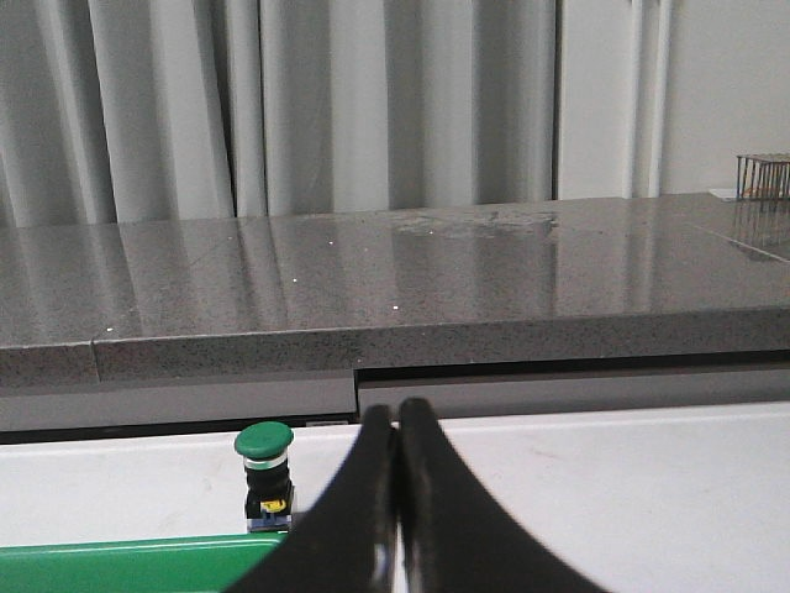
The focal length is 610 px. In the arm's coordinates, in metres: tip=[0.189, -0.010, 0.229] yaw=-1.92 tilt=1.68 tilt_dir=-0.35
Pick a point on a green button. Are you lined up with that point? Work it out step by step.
Green button: at (266, 470)
Going straight down, the gripper lands: below the picture
Offset right in the picture ≈ -0.097 m
Offset up in the picture ≈ 0.249 m
Picture right, in the arm's axes = (cos(yaw), sin(yaw)) = (cos(-1.92), sin(-1.92)) = (-0.342, -0.940)
Picture up, in the arm's axes = (-sin(yaw), cos(yaw)) = (0.940, -0.342)
Move = offset right × picture right + offset up × picture up = -0.097 × (-0.342, -0.940) + 0.249 × (0.940, -0.342) = (0.267, 0.006) m
Goal = tip + move = (0.189, -0.010) + (0.267, 0.006) = (0.456, -0.004) m
Distance to move = √(0.267² + 0.006²) = 0.267 m
Lined up (within 0.02 m)? 0.267 ≥ 0.02, so no
